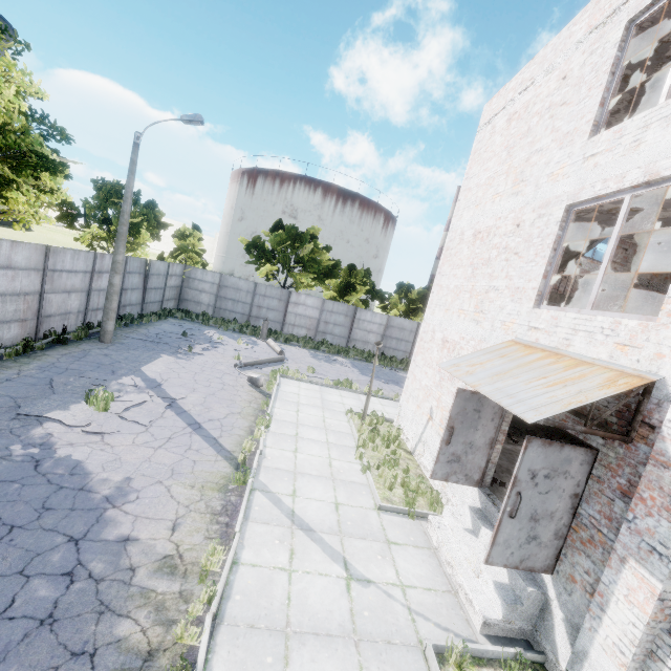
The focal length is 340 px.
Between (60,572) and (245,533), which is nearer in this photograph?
(60,572)

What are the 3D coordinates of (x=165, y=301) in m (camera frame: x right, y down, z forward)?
(-12.59, -2.52, 24.80)

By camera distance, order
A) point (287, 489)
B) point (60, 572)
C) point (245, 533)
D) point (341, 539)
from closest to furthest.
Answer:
1. point (60, 572)
2. point (245, 533)
3. point (341, 539)
4. point (287, 489)

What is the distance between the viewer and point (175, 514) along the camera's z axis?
6.27 metres

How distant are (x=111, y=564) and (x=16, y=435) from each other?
4485 mm

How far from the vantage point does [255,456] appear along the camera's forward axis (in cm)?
888

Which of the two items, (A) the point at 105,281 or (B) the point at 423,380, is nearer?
(B) the point at 423,380

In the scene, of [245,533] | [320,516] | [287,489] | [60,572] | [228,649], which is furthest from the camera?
[287,489]

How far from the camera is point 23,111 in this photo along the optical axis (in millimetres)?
12188

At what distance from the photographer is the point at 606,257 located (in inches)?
231

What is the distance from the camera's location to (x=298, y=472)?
8648mm

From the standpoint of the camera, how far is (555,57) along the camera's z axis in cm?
855

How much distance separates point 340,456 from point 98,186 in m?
24.8

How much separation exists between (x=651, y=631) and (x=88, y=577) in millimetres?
7213

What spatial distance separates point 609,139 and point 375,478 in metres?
9.10

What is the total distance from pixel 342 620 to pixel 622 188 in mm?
8355

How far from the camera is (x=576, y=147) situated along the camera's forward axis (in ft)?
23.2

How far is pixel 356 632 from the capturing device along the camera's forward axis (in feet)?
16.1

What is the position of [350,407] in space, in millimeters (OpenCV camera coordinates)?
(607, 2868, 13398)

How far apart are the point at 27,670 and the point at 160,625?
1.30 metres

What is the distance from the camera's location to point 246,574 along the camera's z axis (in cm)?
542

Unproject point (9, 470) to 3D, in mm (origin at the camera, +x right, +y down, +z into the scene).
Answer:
(-6140, 2541, 6328)
